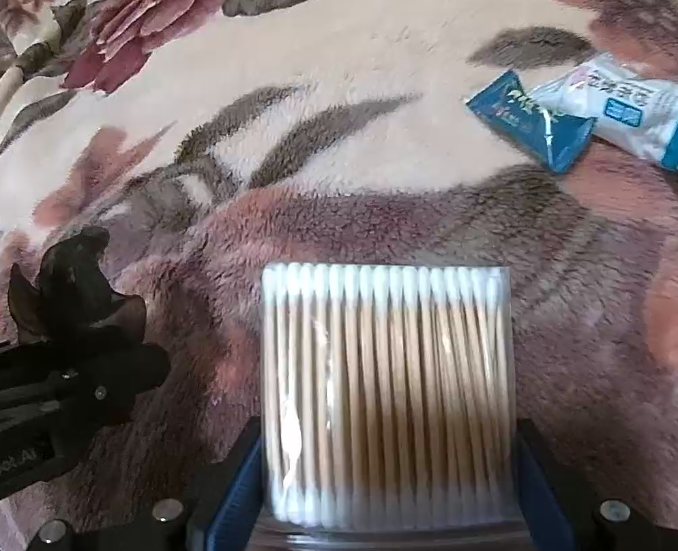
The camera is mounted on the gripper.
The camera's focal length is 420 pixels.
In this image, the depth of the spot at pixel (634, 129) is roughly 14.9 centimeters.
In this image, the depth of the spot at pixel (198, 261) is roughly 22.8 centimeters.
In this image, the depth of the spot at pixel (352, 284) is roughly 11.1 centimeters.
In this image, the depth of the spot at pixel (466, 51) is roughly 23.2 centimeters.
